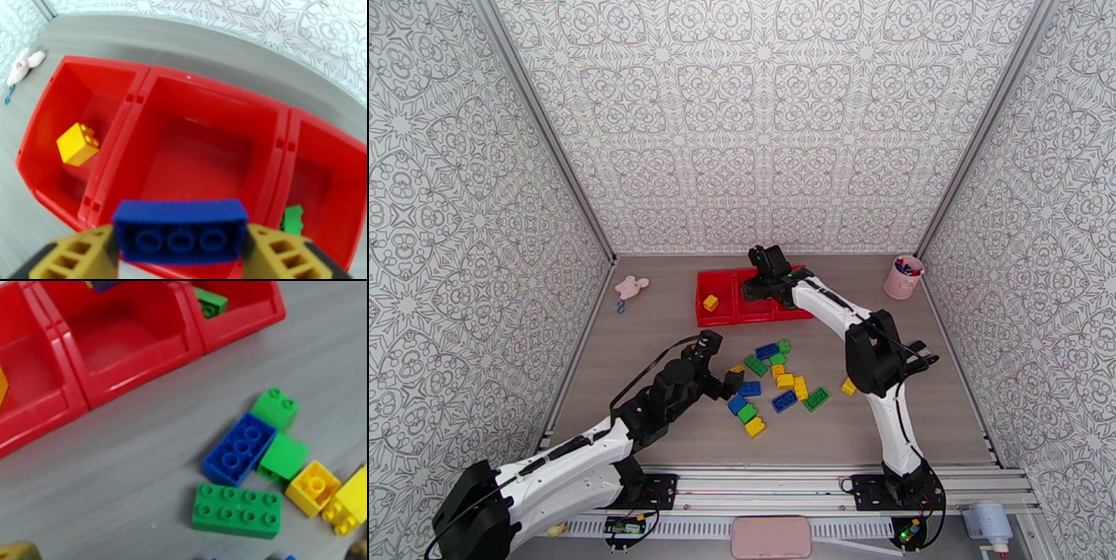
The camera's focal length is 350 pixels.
[request] What distance separates the loose bricks near (237, 510) from pixel (22, 469)?
[reply] 0.182 m
[request] How far is pixel (278, 420) from pixel (90, 540)?
[reply] 0.182 m
[request] Can you measure pixel (6, 306) to pixel (97, 366)?
[reply] 0.131 m
[request] What distance separates pixel (90, 540) from the camera?
[reply] 0.242 m
[request] Which is further off, the loose bricks near (237, 510) or pixel (283, 330)?
[reply] pixel (283, 330)
[request] How far into the scene is pixel (156, 410), counting from the camera?
[reply] 0.320 m
